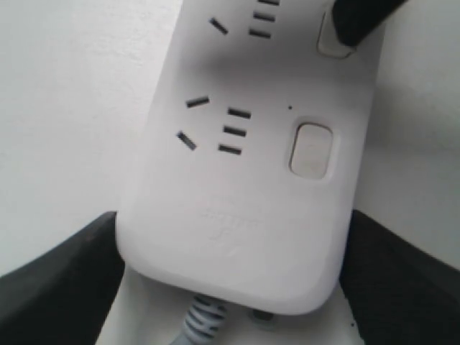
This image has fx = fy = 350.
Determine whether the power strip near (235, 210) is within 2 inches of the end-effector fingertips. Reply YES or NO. YES
